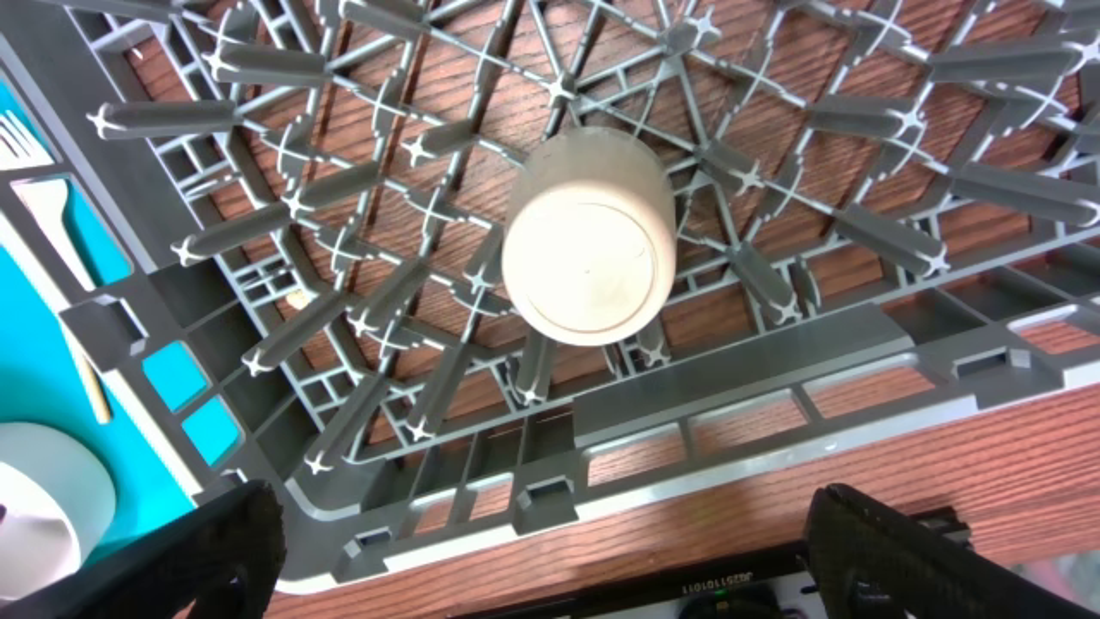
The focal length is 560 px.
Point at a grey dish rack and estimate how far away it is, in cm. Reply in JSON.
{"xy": [483, 471], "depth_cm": 29.5}
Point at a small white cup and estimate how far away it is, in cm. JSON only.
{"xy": [590, 234], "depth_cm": 17.4}
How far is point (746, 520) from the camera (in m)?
0.35
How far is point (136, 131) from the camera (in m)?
0.21
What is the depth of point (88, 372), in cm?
34.4
